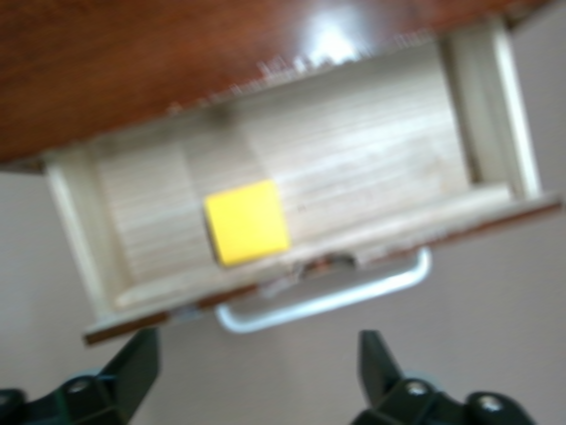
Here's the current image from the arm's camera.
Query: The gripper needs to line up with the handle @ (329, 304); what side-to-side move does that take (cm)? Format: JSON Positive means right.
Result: {"right_cm": 4.7}
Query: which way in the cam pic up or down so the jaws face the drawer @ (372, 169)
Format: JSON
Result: {"estimate": "up"}
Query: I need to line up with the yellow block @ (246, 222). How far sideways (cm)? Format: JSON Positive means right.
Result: {"right_cm": -1.7}
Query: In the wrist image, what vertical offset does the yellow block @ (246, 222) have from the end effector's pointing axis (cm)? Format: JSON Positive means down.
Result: {"down_cm": -4.3}
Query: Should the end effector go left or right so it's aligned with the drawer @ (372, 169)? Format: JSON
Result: {"estimate": "right"}
